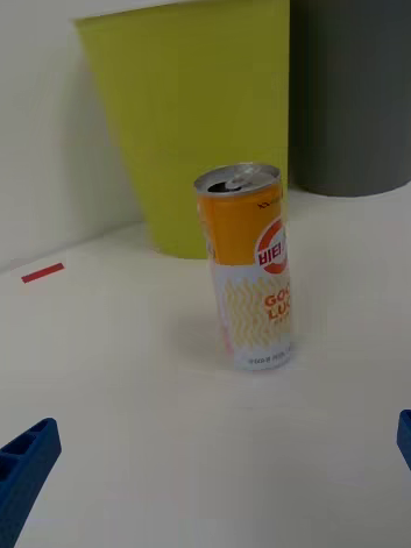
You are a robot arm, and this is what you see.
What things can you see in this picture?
A drink can, a yellow-green bin, a dark gray bin, a red strip and blue gripper tips
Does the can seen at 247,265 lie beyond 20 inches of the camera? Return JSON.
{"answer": false}
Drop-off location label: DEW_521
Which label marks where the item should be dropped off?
The drop-off label is DEW_521.
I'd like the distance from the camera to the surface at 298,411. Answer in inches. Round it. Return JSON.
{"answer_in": 11}
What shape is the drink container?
It is a tall, slim cylinder.
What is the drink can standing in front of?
The yellow-green bin
